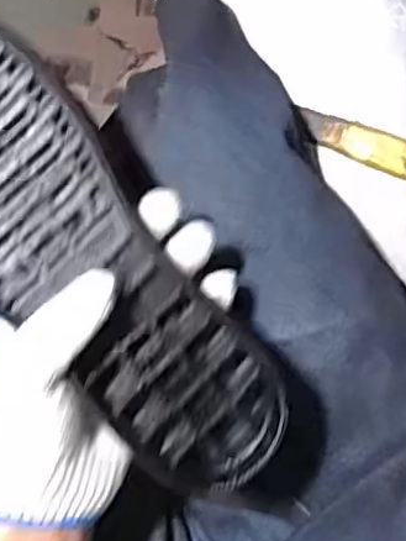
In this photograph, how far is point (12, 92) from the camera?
400mm

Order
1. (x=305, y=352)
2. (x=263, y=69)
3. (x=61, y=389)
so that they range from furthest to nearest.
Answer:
1. (x=263, y=69)
2. (x=305, y=352)
3. (x=61, y=389)

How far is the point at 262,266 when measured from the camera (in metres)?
0.45

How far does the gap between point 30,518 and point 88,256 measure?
0.13m

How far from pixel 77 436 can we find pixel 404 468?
199 mm

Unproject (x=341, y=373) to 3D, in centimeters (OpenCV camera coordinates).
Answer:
(8.4, 6.1, 46.3)

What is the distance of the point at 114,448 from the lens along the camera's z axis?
1.360 ft

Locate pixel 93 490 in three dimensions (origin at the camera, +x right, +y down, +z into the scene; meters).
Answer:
(-0.056, 0.111, 0.412)

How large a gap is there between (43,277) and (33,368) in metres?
0.05

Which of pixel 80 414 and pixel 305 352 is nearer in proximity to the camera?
pixel 80 414

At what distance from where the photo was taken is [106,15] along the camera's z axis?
1.29 meters

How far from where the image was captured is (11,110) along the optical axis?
0.40 m

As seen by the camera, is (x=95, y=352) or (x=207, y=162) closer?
(x=95, y=352)

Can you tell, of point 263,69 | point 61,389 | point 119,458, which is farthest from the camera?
point 263,69

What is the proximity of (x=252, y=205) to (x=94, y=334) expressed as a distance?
132 mm

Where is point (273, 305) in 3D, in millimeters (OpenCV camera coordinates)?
(42, 20, 456)

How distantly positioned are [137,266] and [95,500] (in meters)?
0.12

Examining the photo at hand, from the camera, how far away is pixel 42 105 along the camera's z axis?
15.78 inches

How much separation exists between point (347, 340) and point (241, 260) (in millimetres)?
81

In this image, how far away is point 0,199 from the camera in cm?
40.5

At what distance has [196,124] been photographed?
0.45 m

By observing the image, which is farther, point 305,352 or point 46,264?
point 305,352

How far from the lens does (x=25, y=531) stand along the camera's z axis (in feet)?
1.29
